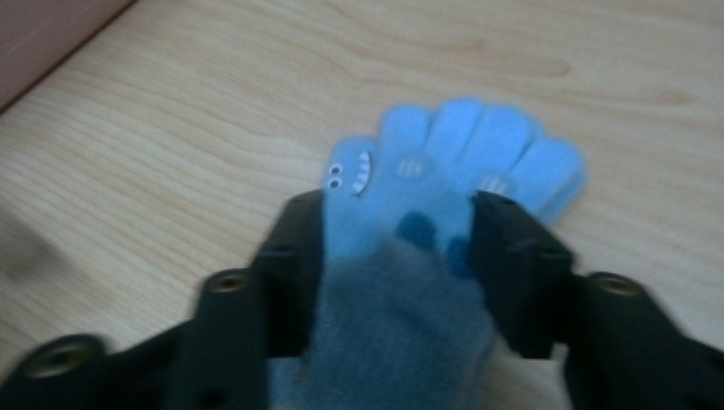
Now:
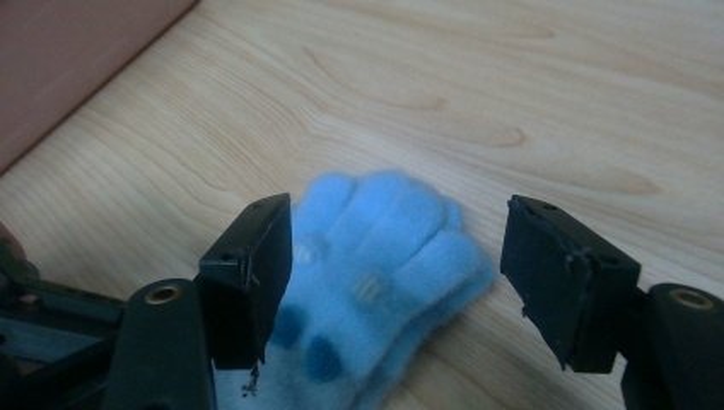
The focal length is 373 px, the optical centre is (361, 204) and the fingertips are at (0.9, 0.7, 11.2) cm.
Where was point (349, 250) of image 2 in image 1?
[455, 160]
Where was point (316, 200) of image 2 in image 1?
[399, 126]
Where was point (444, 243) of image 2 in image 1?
[545, 147]
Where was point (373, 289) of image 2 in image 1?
[499, 188]
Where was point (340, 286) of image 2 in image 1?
[461, 191]
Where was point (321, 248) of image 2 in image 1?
[428, 162]
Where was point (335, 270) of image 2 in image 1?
[449, 179]
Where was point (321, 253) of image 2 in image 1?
[430, 166]
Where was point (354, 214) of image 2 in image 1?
[445, 132]
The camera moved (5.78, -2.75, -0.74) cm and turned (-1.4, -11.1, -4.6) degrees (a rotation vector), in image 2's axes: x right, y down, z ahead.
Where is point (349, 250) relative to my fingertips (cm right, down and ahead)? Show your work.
Match in image 1: (455, 160)
Lens distortion: small
Corrected for the turn = (455, 160) rotated by (1.4, 11.1, 4.6) degrees = (541, 158)
Shift in x = 541 - 349 = 192 px
Pixels from centre = 541 - 361 = 180 px
Depth = (focal length * move right - pixels from centre * move ahead) / shift = (373 * 5.78 - 180 * (-0.74)) / 192 = (2155.94 - (-133.2)) / 192 = 2289.14 / 192 = 11.9 cm
Right of the camera = (x - centre x) * depth / focal length = (349 - 361) * 11.9 / 373 = -0.4 cm
Down from the camera = (y - centre y) * depth / focal length = (250 - 204) * 11.9 / 373 = 1.5 cm
Offset = (right, down, depth) - fingertips = (-0.4, 1.5, 11.9) - (0.9, 0.7, 11.2) = (-1.3, 0.8, 0.7) cm
Between the fingers? yes
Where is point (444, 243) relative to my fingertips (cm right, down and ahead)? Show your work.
Match in image 1: (545, 147)
Lens distortion: small
Corrected for the turn = (545, 147) rotated by (1.4, 11.1, 4.6) degrees = (652, 150)
Shift in x = 652 - 444 = 208 px
Pixels from centre = 652 - 361 = 291 px
Depth = (focal length * move right - pixels from centre * move ahead) / shift = (373 * 5.78 - 291 * (-0.74)) / 208 = (2155.94 - (-215.34)) / 208 = 2371.28 / 208 = 11.4 cm
Right of the camera = (x - centre x) * depth / focal length = (444 - 361) * 11.4 / 373 = 2.5 cm
Down from the camera = (y - centre y) * depth / focal length = (243 - 204) * 11.4 / 373 = 1.2 cm
Offset = (right, down, depth) - fingertips = (2.5, 1.2, 11.4) - (0.9, 0.7, 11.2) = (1.6, 0.5, 0.2) cm
Between the fingers? yes
